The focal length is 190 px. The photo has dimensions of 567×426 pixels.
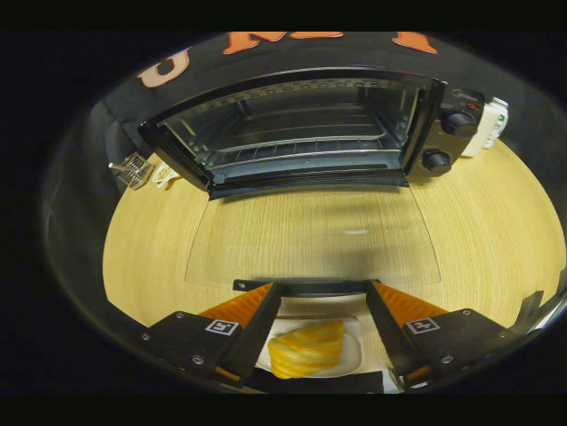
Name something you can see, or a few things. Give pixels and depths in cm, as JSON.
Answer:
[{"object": "white plate", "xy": [351, 352], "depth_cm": 14.4}]

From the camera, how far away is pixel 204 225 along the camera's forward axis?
0.994ft

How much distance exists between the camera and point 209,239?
28.4cm

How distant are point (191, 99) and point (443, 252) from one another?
0.35 m

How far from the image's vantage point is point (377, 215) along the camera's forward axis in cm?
22.9

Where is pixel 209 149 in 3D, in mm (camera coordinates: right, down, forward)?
(-117, -109, 267)

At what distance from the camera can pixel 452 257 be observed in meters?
0.17

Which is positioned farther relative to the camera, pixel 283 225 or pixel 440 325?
pixel 283 225

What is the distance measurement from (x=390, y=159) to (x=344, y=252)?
14.9cm

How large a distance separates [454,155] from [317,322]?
0.27 metres

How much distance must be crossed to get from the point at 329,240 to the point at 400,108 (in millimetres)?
197

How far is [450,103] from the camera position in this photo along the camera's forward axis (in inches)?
3.48

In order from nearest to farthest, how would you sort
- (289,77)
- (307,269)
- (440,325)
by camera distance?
(440,325), (289,77), (307,269)

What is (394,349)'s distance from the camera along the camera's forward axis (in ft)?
0.21

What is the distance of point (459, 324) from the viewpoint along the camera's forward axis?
4.7 cm

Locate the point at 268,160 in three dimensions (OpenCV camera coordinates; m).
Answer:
(-0.023, -0.082, 0.254)

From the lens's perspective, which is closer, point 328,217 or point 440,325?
point 440,325

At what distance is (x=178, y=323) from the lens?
3.01 inches
